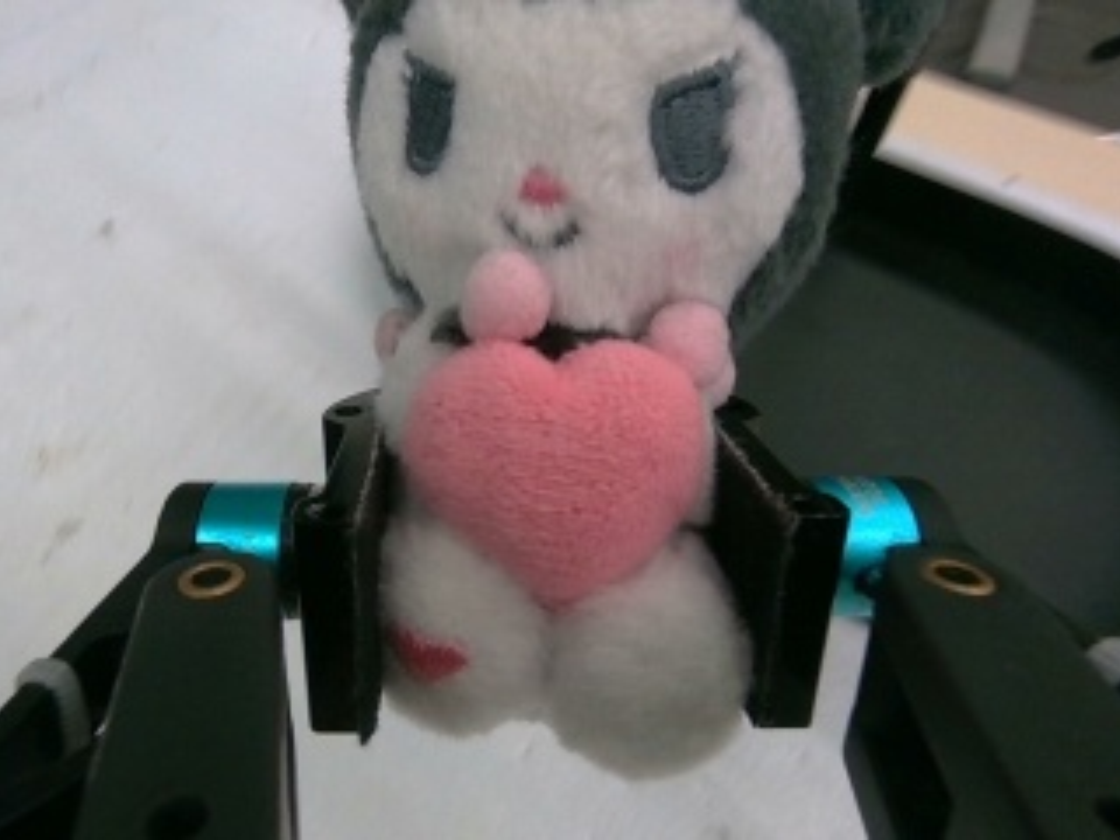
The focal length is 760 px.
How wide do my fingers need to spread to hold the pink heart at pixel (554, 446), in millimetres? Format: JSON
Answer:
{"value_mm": 29}
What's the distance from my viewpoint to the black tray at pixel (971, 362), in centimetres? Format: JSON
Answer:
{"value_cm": 26.7}
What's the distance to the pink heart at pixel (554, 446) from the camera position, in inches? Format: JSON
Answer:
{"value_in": 2.9}
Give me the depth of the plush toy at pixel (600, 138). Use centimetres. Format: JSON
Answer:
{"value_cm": 7.7}
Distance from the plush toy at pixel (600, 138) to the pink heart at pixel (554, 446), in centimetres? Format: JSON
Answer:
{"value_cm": 3.1}
